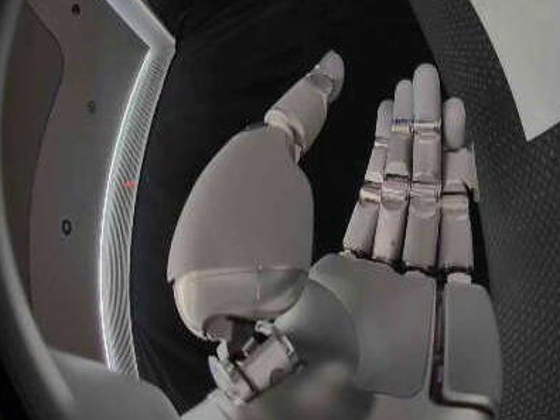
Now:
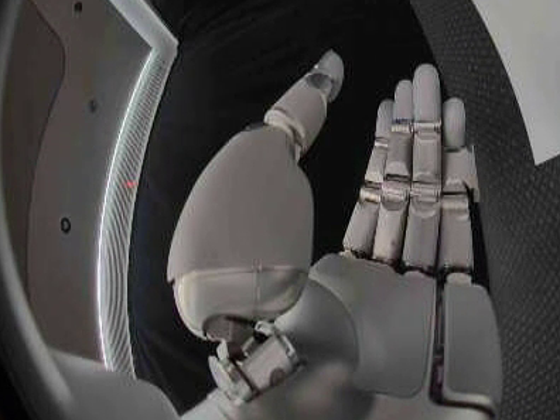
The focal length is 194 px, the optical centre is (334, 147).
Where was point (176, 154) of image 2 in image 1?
[175, 153]
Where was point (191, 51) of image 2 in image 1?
[189, 50]
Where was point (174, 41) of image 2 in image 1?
[171, 40]
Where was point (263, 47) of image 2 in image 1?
[261, 44]
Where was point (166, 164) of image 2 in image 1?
[165, 163]
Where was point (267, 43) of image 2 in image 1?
[265, 39]
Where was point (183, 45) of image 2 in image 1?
[180, 44]
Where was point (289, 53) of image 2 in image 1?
[286, 49]
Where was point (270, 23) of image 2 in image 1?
[268, 20]
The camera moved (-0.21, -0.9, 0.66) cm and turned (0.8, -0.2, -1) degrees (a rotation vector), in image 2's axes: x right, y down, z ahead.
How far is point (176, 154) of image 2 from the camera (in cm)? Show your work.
Same point in image 1: (175, 153)
Lens distortion: too large to triangulate
Depth by eye ≈ 101.0 cm
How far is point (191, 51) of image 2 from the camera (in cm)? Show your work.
Same point in image 1: (189, 50)
Lens distortion: too large to triangulate
Depth by eye ≈ 132.4 cm
